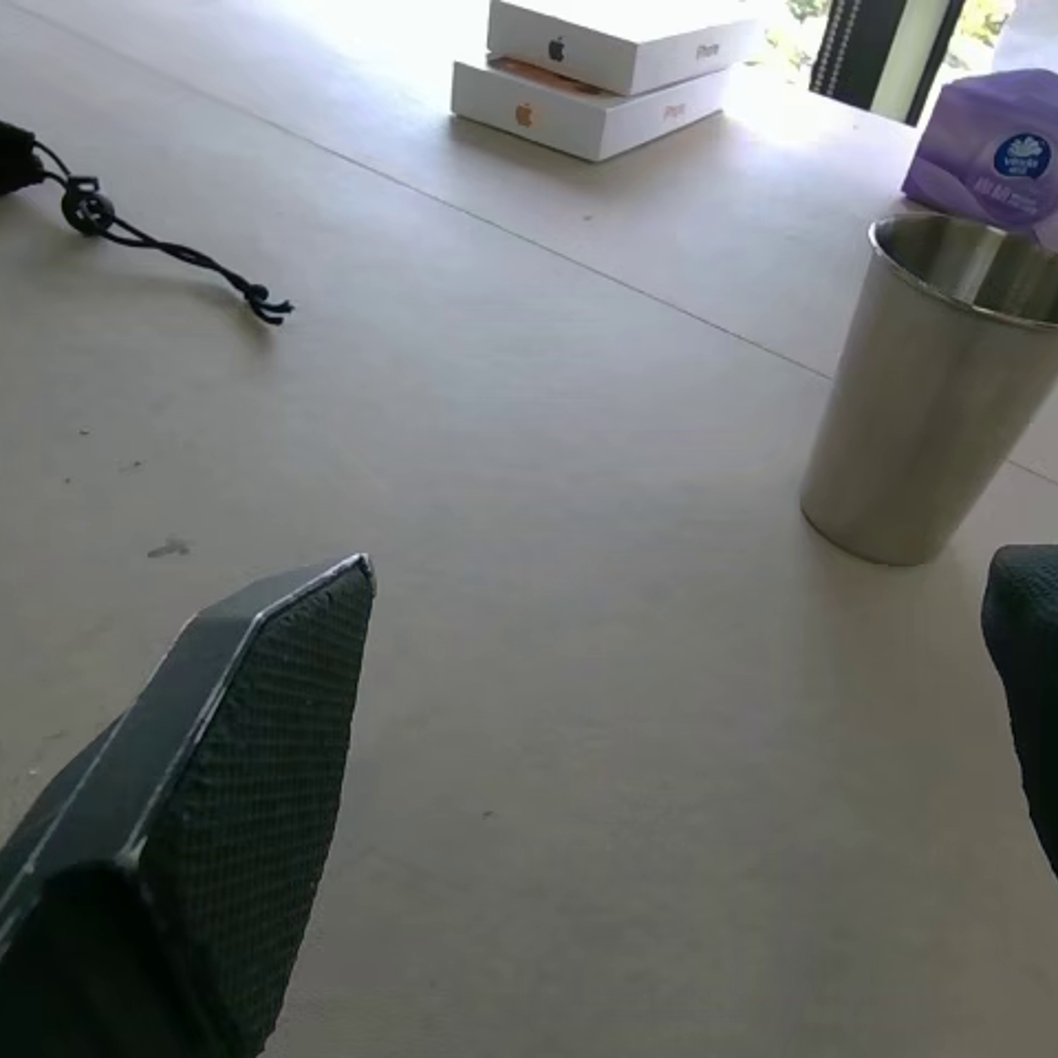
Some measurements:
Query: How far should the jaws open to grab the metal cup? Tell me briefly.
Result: I'd estimate 2.0 in.
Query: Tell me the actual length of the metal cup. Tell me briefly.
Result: 3.8 in or so.
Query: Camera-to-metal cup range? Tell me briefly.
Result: Around 7.9 in.
